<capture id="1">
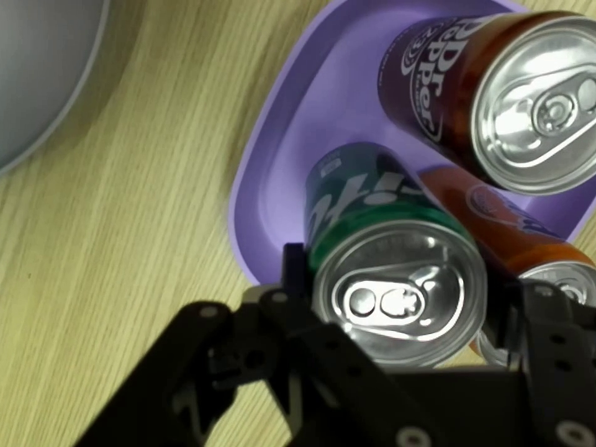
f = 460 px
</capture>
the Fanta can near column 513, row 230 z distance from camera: 7.3 inches
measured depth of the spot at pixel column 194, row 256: 10.6 inches
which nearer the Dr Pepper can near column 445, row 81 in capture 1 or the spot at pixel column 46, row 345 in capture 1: The Dr Pepper can near column 445, row 81 in capture 1
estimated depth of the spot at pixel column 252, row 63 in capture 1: 9.0 inches
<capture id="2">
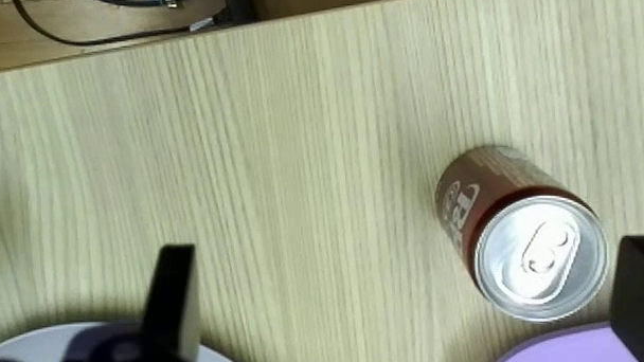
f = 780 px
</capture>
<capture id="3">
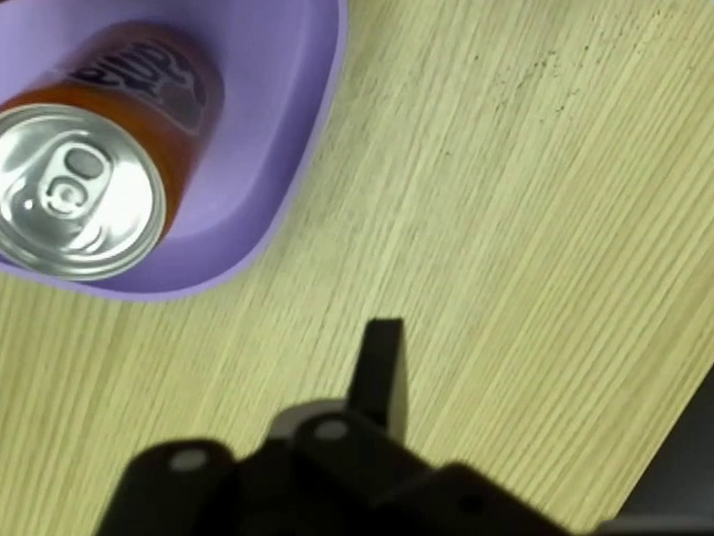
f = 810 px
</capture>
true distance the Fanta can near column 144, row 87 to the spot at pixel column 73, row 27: 3.5 inches
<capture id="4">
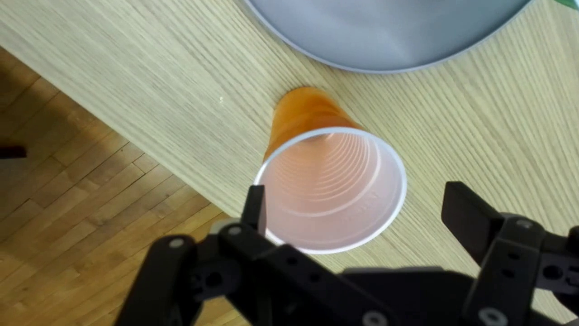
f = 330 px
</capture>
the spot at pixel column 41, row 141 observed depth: 44.8 inches
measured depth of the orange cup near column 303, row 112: 8.6 inches
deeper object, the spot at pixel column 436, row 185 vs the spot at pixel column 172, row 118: The spot at pixel column 436, row 185
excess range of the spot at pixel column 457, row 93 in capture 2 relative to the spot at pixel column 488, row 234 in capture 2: 3.6 inches
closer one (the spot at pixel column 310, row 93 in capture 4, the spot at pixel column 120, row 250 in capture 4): The spot at pixel column 310, row 93 in capture 4
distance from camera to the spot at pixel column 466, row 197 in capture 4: 5.6 inches
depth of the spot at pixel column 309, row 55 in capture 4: 10.1 inches
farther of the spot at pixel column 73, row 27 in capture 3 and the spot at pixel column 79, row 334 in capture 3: The spot at pixel column 79, row 334 in capture 3
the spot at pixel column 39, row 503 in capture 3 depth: 17.4 inches
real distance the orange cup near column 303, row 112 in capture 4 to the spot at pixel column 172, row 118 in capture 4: 5.3 inches
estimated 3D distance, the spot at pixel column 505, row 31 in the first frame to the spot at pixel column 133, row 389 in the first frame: 5.6 inches
